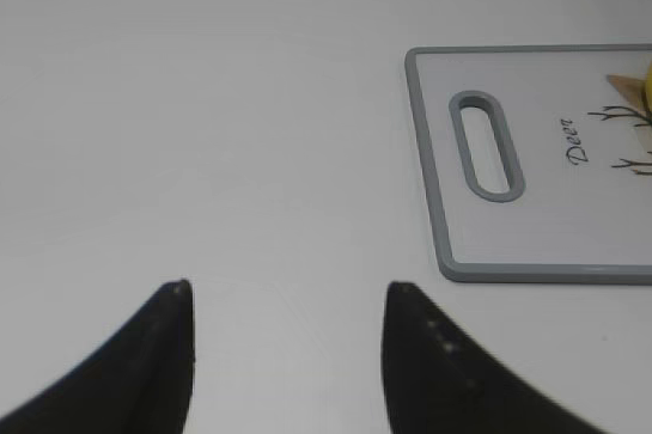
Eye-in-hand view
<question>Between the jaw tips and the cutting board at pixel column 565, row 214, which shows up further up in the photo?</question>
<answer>the cutting board at pixel column 565, row 214</answer>
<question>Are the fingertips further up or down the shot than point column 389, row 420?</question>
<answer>up</answer>
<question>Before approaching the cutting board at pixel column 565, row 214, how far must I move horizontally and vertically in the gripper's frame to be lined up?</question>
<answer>19.3 cm right, 9.8 cm down</answer>
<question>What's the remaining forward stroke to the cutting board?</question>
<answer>26.8 cm</answer>
